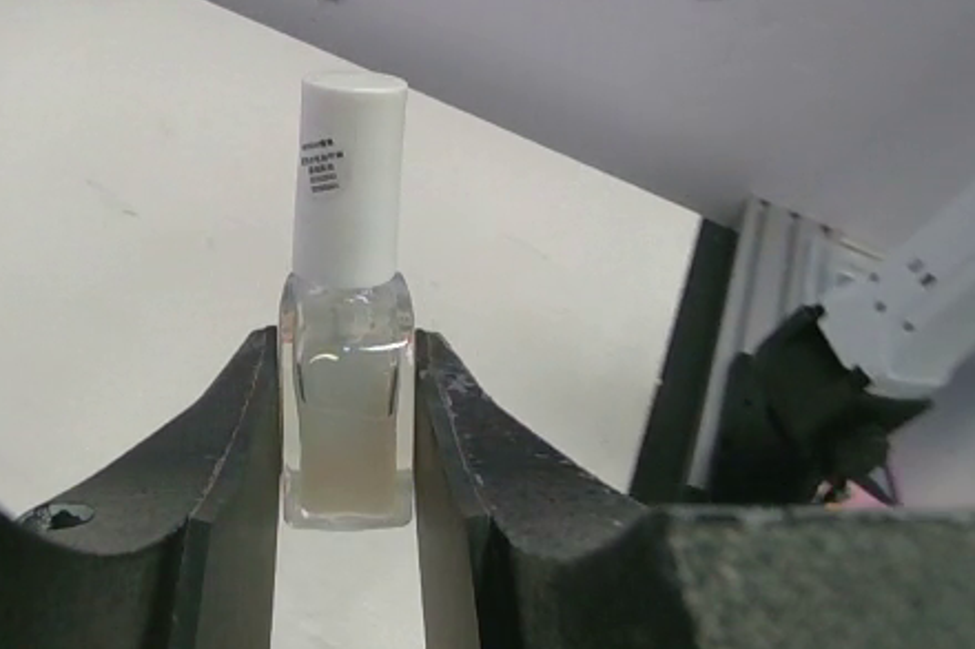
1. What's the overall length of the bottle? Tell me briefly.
around 7.1 cm
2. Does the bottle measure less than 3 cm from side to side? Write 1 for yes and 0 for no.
1
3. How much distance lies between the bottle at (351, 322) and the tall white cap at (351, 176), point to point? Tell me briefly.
2.1 cm or so.
